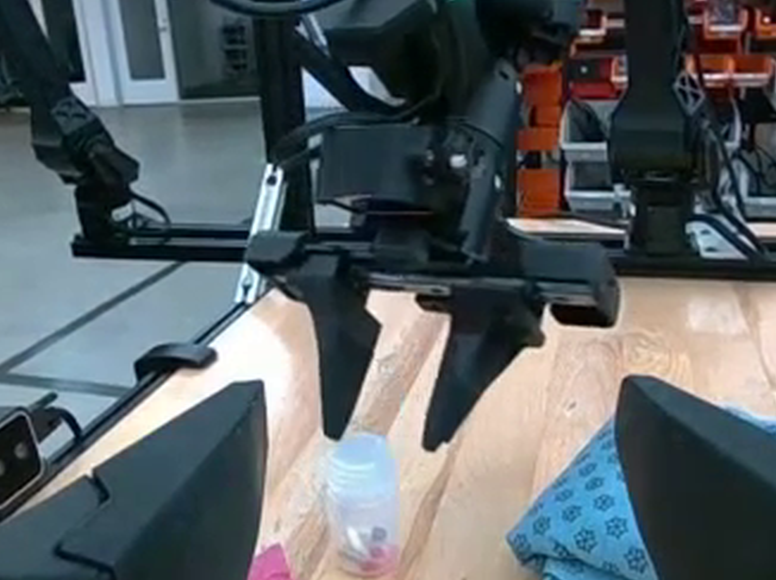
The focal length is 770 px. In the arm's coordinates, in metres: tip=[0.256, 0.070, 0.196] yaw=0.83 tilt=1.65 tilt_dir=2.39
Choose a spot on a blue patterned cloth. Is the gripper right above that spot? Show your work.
Blue patterned cloth: pixel (577, 538)
Spot straight below the gripper: below the image
Error right in the image ~ 0.068 m
Error up in the image ~ 0.177 m
Image right, in the arm's axes = (cos(yaw), sin(yaw)) = (cos(0.83), sin(0.83)) = (0.675, 0.738)
Image up, in the arm's axes = (-sin(yaw), cos(yaw)) = (-0.738, 0.675)
Move = error right * image right + error up * image up = 0.068 * (0.675, 0.738) + 0.177 * (-0.738, 0.675) = (-0.085, 0.170) m
Goal = tip + move = (0.256, 0.070) + (-0.085, 0.170) = (0.171, 0.240) m
Length of the move = sqrt((-0.085)**2 + 0.170**2) = 0.190 m
Lined up (within 0.02 m)? 0.190 >= 0.02, so no
